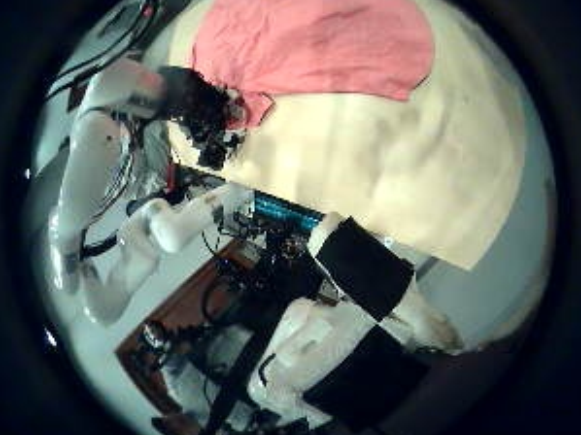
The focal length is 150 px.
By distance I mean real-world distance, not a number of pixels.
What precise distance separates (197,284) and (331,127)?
72.61 inches

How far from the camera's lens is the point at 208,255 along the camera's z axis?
64.02 inches

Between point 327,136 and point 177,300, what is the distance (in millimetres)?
1883

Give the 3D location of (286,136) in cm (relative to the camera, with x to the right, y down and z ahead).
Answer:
(-0.8, -18.3, 30.4)

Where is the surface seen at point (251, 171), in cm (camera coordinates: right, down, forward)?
(-11.2, -13.1, 40.1)

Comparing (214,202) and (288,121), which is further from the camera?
(214,202)

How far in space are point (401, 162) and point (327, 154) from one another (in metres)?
0.150

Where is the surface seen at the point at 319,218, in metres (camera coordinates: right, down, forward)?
(0.089, 0.003, 0.440)

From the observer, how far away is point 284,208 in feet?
1.578

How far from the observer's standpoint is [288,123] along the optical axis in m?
0.285

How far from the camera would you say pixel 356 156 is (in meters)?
0.262

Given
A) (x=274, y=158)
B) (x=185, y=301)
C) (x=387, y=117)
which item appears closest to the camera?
(x=387, y=117)

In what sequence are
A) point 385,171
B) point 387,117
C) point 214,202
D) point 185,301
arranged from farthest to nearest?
point 185,301
point 214,202
point 385,171
point 387,117

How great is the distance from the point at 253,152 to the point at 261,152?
2.6 cm

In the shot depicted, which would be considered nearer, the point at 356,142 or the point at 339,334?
the point at 339,334

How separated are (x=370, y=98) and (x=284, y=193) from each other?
293 mm

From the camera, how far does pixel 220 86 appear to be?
26.7 centimetres

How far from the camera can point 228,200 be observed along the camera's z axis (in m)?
0.436

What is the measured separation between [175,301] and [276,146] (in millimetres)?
1796

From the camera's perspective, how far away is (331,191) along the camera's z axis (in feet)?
1.068

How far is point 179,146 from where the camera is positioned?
50.4cm

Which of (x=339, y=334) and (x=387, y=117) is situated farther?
(x=387, y=117)

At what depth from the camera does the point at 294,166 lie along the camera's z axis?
334 mm
